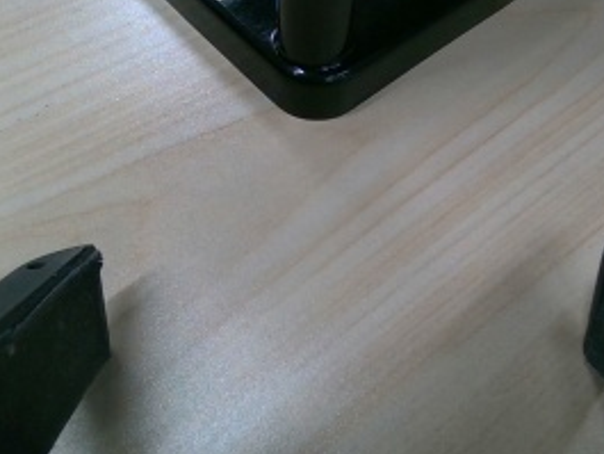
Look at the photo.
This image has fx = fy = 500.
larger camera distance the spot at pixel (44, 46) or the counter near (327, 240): The spot at pixel (44, 46).
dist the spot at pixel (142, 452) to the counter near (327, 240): 5.5 centimetres.
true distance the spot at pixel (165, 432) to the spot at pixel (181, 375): 1.1 centimetres.
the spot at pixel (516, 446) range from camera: 9.1 centimetres.
